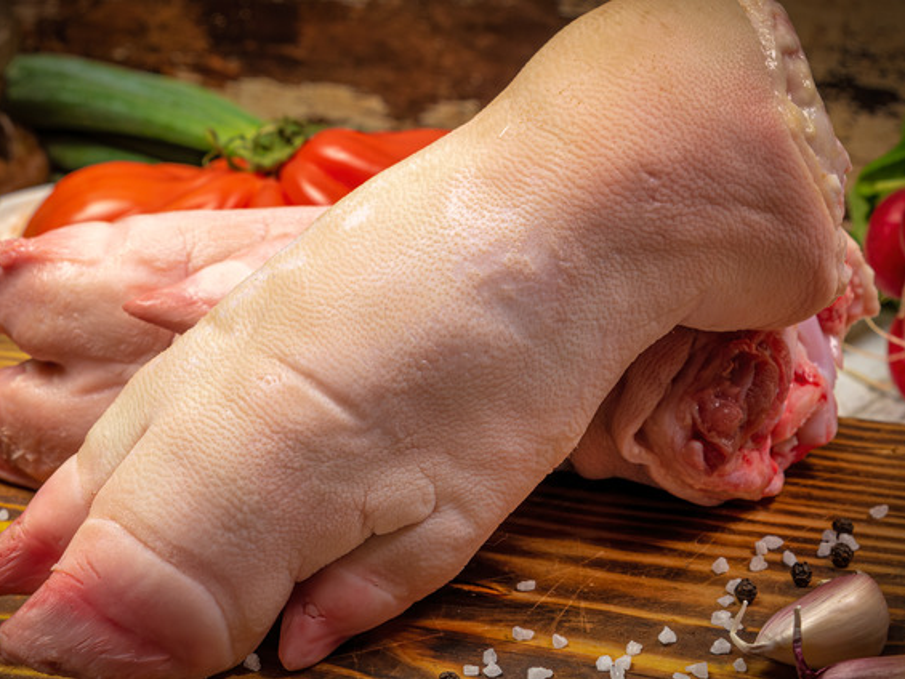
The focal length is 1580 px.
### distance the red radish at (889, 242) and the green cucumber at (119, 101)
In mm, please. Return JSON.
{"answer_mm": 314}

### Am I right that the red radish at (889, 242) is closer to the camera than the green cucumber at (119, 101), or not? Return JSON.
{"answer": true}

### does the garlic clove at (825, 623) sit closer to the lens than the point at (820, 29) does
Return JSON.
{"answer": true}

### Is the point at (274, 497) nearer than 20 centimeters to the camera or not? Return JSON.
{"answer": false}

